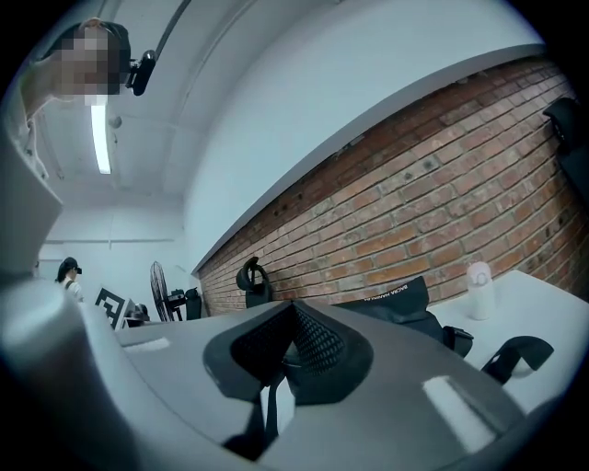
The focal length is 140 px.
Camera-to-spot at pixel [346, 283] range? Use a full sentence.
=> The distance between the lens and the spot at pixel [346, 283] is 53.5 centimeters.
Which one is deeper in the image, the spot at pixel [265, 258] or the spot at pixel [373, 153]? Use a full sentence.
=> Of the spot at pixel [373, 153] and the spot at pixel [265, 258], the one with the larger depth is the spot at pixel [265, 258].
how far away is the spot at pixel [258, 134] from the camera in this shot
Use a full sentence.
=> In camera coordinates, the spot at pixel [258, 134] has a depth of 70.3 centimeters.
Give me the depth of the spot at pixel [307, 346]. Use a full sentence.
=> Measured from the camera, the spot at pixel [307, 346] is 8.2 centimeters away.
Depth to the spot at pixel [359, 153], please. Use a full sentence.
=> The camera sees the spot at pixel [359, 153] at a depth of 48.9 centimeters.
